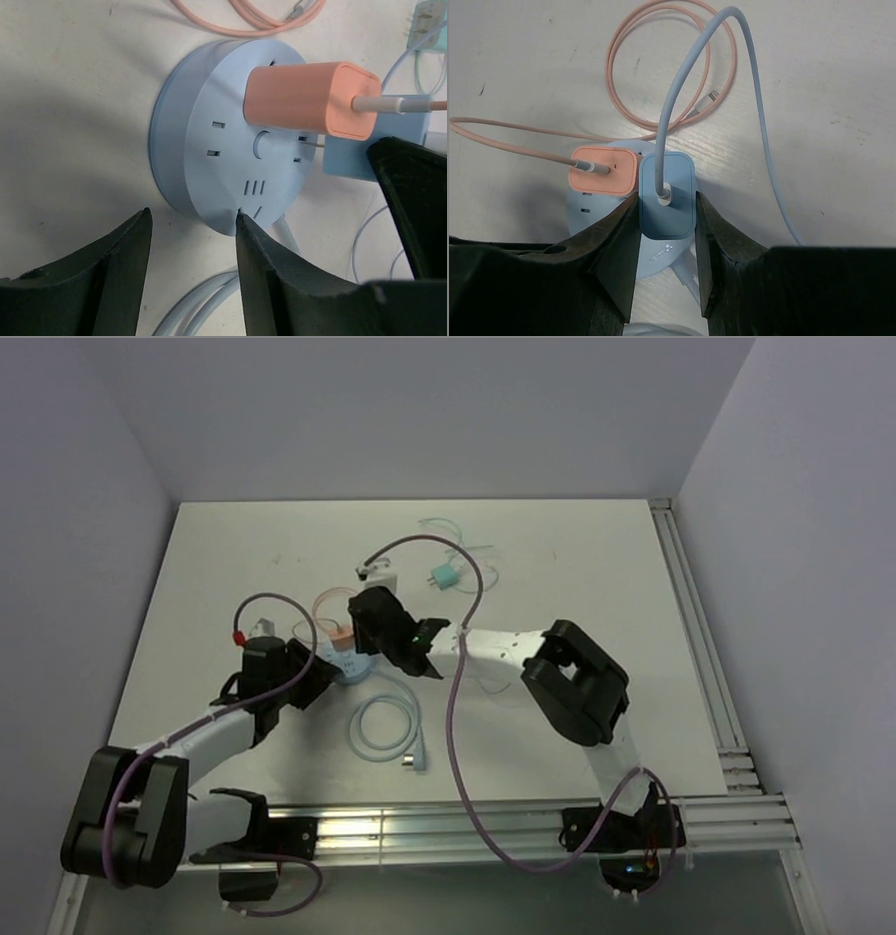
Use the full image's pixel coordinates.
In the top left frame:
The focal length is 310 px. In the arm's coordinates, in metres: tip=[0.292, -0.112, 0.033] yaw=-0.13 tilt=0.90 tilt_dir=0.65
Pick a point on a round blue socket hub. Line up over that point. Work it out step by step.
Round blue socket hub: pixel (214, 147)
Spot straight below the gripper: (185, 215)
Error right in the picture ~ 0.010 m
Error up in the picture ~ 0.035 m
Picture right, in the arm's axes = (cos(yaw), sin(yaw)) = (cos(-0.13), sin(-0.13)) = (0.992, -0.130)
Picture up, in the arm's axes = (-sin(yaw), cos(yaw)) = (0.130, 0.992)
Move = error right * picture right + error up * picture up = 0.010 * (0.992, -0.130) + 0.035 * (0.130, 0.992) = (0.014, 0.033) m
Goal = tip + move = (0.292, -0.112) + (0.014, 0.033) = (0.306, -0.079) m
Distance to move = sqrt(0.014**2 + 0.033**2) = 0.036 m
Already lined up (within 0.02 m)? 0.036 >= 0.02, so no
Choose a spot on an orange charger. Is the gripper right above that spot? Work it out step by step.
Orange charger: pixel (309, 100)
Spot straight below the gripper: (185, 215)
Error right in the picture ~ 0.026 m
Error up in the picture ~ 0.056 m
Picture right, in the arm's axes = (cos(yaw), sin(yaw)) = (cos(-0.13), sin(-0.13)) = (0.992, -0.130)
Picture up, in the arm's axes = (-sin(yaw), cos(yaw)) = (0.130, 0.992)
Move = error right * picture right + error up * picture up = 0.026 * (0.992, -0.130) + 0.056 * (0.130, 0.992) = (0.033, 0.052) m
Goal = tip + move = (0.292, -0.112) + (0.033, 0.052) = (0.325, -0.060) m
Distance to move = sqrt(0.033**2 + 0.052**2) = 0.062 m
Lined up (within 0.02 m)? 0.062 >= 0.02, so no
